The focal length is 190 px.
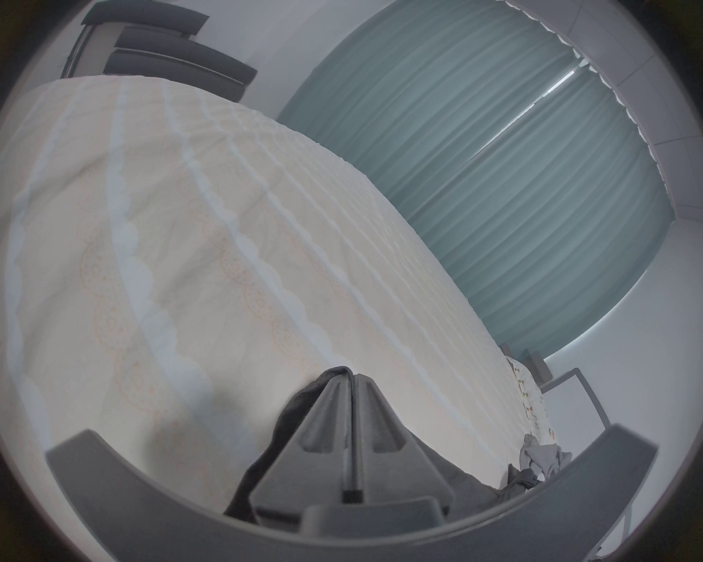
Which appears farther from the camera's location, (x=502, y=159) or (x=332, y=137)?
(x=332, y=137)

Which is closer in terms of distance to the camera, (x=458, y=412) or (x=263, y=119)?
(x=458, y=412)

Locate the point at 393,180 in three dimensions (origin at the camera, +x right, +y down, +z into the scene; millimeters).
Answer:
(315, -737, 1280)

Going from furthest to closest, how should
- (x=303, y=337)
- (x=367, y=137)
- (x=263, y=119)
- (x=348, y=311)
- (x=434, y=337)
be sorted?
(x=367, y=137), (x=263, y=119), (x=434, y=337), (x=348, y=311), (x=303, y=337)

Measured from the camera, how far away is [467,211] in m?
1.131

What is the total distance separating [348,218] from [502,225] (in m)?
1.305

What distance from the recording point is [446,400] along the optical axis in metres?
0.186

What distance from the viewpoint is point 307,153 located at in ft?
1.366

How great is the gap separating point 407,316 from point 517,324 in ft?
5.121

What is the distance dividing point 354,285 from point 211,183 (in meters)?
0.166

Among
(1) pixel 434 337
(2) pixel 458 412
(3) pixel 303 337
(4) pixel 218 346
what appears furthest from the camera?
(1) pixel 434 337

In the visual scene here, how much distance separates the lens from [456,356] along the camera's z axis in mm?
296

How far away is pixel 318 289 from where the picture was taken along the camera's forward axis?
0.153 m

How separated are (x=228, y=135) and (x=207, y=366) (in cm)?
29.0

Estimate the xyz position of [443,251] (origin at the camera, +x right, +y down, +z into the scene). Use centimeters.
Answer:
(66.5, -20.8, 127.4)

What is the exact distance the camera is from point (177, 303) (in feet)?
0.235

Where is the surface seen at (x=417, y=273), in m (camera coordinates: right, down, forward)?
(0.157, -0.016, 0.430)

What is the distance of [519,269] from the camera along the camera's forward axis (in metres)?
1.067

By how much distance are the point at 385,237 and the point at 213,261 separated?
0.360m

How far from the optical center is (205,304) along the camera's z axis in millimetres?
83

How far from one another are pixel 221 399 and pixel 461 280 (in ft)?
4.869

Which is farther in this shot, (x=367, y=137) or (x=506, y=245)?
(x=367, y=137)

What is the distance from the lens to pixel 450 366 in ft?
0.827
